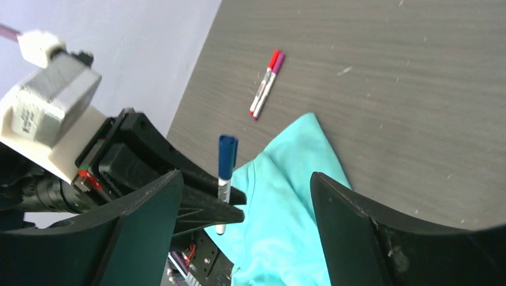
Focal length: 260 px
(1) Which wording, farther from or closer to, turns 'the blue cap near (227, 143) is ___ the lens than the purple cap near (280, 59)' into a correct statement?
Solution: closer to
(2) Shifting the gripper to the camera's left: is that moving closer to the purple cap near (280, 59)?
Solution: no
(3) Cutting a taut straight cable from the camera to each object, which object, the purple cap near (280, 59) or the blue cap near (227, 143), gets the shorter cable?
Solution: the blue cap
